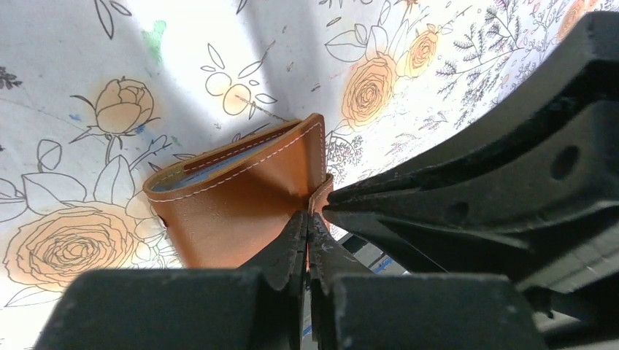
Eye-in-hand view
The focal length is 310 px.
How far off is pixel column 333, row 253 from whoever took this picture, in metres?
0.092 metres

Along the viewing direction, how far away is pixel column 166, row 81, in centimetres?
10.2 centimetres

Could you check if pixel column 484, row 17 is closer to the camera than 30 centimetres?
yes

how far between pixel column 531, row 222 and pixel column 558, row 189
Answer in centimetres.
0.9 centimetres

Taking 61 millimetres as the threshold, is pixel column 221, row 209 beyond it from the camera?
yes

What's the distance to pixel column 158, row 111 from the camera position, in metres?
0.106 metres

